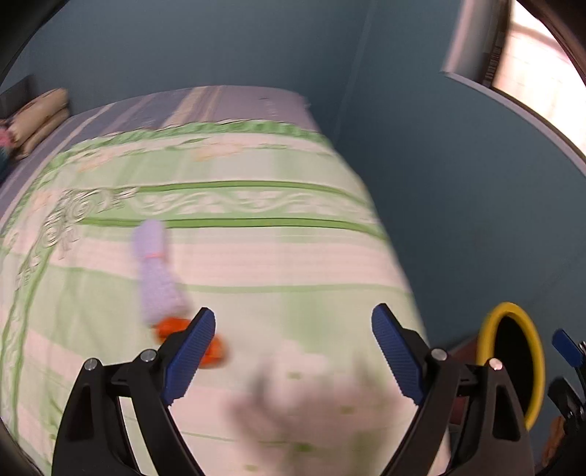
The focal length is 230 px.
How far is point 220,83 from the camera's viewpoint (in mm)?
1059

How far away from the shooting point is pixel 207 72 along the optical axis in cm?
98.0

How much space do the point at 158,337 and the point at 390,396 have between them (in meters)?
0.245

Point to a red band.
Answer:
(154, 256)

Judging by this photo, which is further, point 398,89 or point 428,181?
point 398,89

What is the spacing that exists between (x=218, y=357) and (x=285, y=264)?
0.447ft

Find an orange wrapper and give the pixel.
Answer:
(172, 328)

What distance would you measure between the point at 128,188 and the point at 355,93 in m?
1.355

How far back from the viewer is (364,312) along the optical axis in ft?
0.803

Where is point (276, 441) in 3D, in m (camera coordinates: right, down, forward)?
(-0.015, 0.180, 0.153)

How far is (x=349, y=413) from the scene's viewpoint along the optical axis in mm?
172

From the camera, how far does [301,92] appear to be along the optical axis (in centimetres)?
117.6

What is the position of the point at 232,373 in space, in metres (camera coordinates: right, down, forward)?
(-0.061, 0.125, 0.196)

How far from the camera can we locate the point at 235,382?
7.51 inches

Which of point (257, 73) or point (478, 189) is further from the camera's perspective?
point (257, 73)

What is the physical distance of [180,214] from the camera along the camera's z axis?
0.310 m

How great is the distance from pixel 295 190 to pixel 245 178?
8.8 cm

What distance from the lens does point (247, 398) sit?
181mm

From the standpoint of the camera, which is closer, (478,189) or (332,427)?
(332,427)
